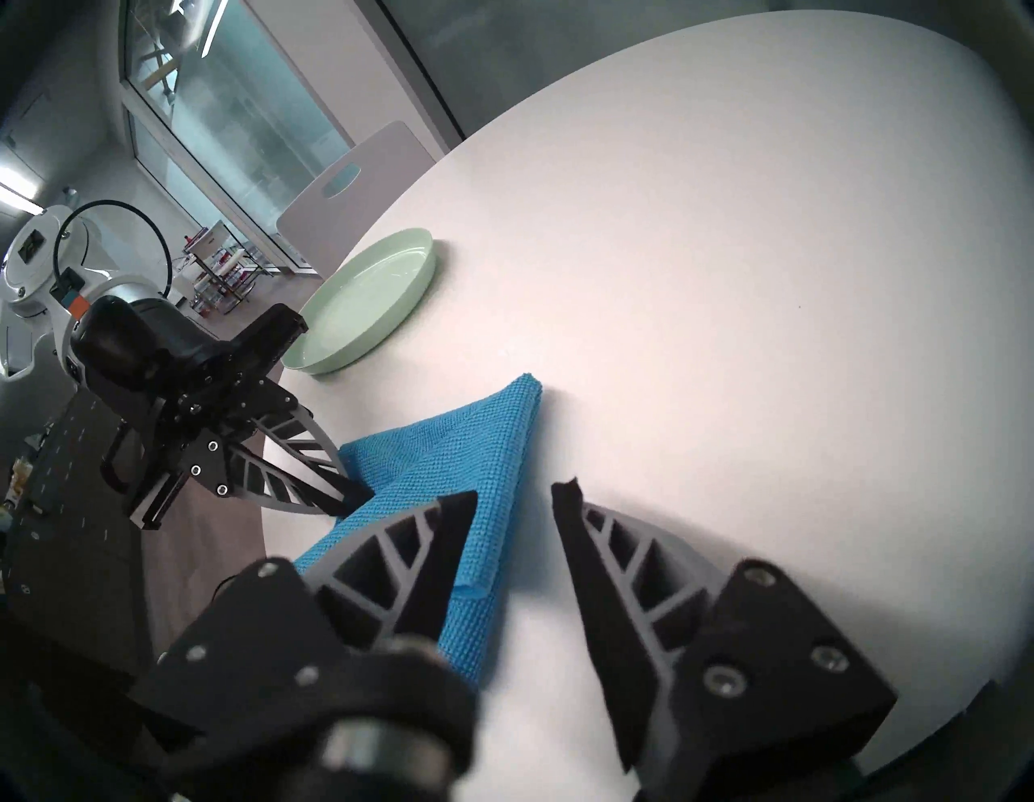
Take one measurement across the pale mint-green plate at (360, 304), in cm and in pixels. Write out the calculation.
Actual size ≈ 18.3 cm
Edge pixels: (292, 368), (432, 238)
Size in the image = √((432 - 292)² + (368 - 238)²) = 191 px
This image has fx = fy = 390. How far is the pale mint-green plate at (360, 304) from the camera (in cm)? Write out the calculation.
Distance = focal length × actual size / size in the image = 390 × 18.3 / 191 = 37.4 cm
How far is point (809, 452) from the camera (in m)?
0.126
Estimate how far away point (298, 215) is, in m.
0.882
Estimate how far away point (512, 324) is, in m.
0.250
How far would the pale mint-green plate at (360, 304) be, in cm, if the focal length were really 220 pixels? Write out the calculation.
Distance = focal length × actual size / size in the image = 220 × 18.3 / 191 = 21.1 cm
